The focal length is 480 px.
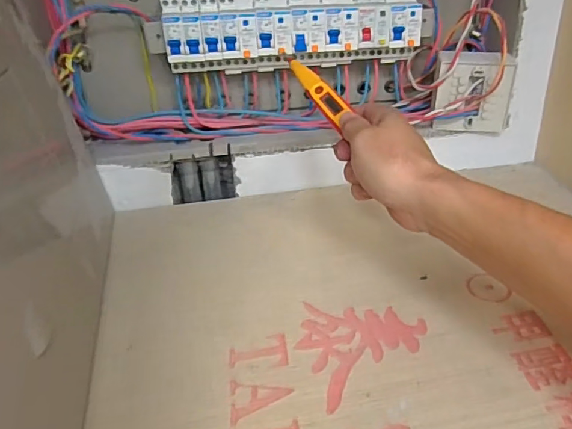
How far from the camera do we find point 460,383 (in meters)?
0.330

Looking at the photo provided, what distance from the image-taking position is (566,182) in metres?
0.518

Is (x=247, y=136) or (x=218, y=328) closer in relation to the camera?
(x=218, y=328)

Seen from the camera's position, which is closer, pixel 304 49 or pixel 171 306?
pixel 171 306

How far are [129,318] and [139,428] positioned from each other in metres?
0.099

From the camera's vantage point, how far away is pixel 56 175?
0.538 m

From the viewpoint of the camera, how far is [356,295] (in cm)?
41.1

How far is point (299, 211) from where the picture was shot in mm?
526

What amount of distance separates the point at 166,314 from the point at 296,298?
10.5 centimetres

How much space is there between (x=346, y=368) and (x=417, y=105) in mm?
355

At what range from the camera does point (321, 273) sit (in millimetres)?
437

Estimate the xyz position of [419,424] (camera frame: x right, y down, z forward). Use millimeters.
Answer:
(85, 131, 307)

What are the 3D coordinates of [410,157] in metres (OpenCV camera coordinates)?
(0.089, -0.040, 0.331)

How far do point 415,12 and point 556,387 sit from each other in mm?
376

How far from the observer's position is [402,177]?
1.076ft

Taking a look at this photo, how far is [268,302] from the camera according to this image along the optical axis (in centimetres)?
41.2

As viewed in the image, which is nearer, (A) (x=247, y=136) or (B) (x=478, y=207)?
(B) (x=478, y=207)

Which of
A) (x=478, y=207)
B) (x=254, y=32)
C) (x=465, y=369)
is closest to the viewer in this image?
(x=478, y=207)

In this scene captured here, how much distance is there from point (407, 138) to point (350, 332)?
15.5cm

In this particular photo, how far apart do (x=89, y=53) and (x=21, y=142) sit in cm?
11.7

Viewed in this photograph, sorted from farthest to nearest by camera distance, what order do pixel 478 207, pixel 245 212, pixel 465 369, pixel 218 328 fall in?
1. pixel 245 212
2. pixel 218 328
3. pixel 465 369
4. pixel 478 207

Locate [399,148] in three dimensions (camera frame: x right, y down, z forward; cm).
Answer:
(8.2, -4.7, 33.5)

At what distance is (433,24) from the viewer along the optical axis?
507mm
